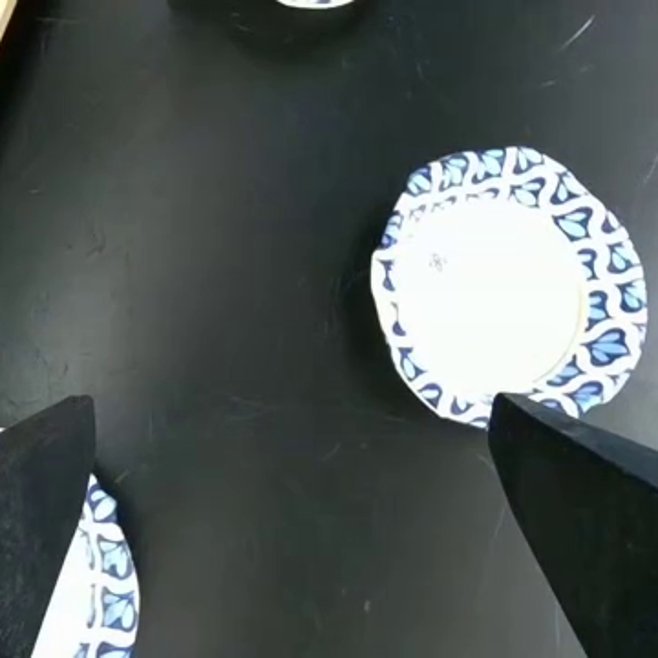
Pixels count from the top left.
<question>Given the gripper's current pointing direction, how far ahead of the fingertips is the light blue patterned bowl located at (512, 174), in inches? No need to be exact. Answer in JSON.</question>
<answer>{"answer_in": 12}</answer>
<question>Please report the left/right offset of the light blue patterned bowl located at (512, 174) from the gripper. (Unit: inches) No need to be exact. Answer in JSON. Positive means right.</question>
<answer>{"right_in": 6}</answer>
